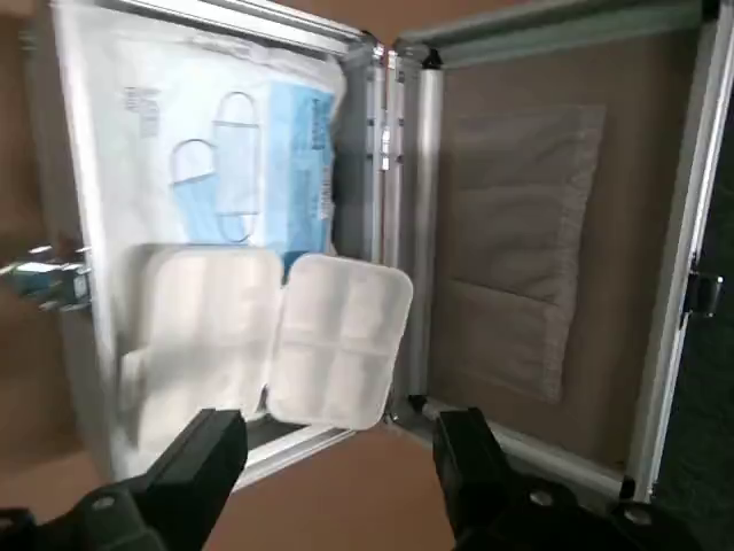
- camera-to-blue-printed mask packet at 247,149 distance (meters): 0.233
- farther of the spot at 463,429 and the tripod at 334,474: No tripod visible.
